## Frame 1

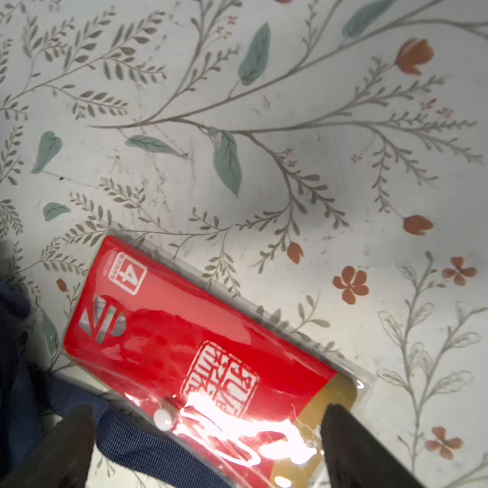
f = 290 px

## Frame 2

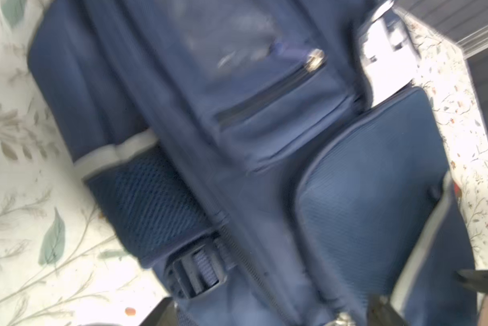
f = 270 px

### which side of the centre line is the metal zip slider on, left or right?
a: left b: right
b

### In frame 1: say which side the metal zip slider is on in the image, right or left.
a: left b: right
a

